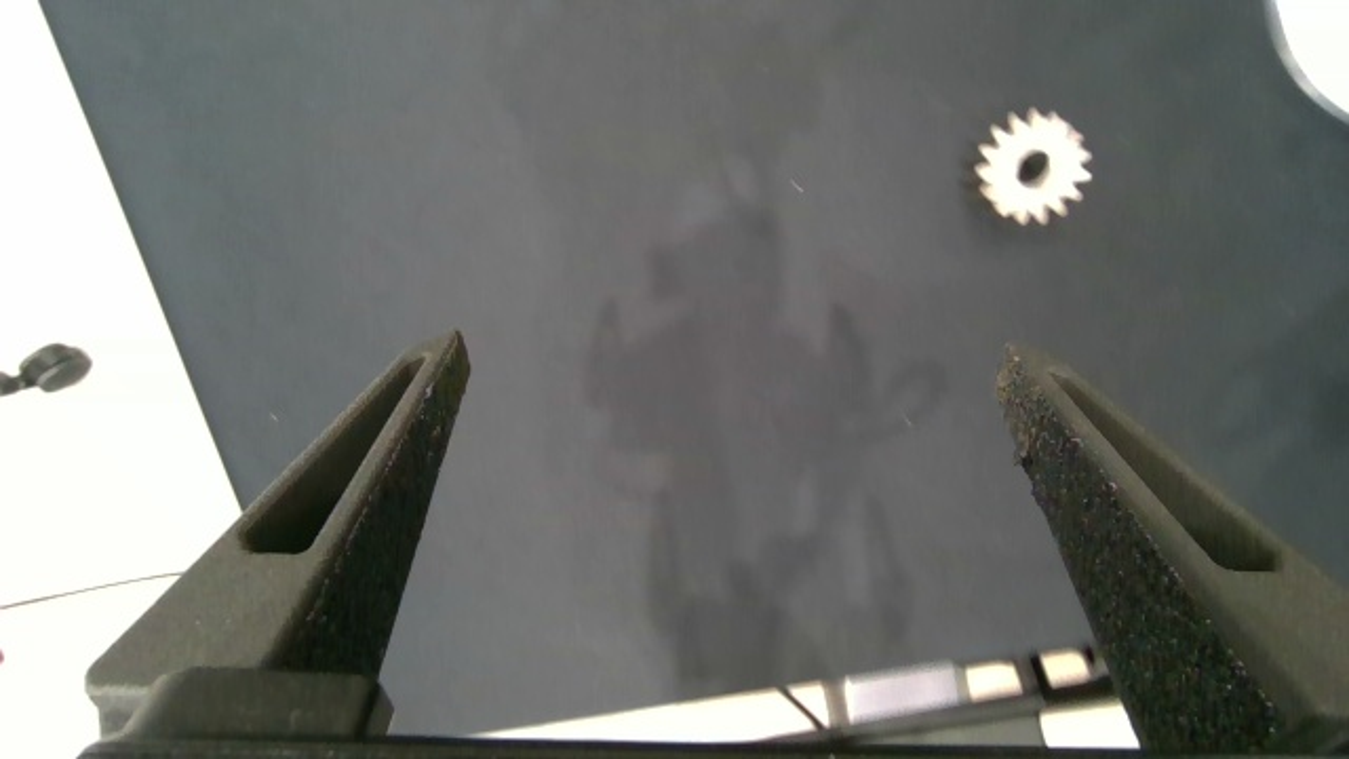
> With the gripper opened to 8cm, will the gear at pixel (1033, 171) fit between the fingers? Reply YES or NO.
YES
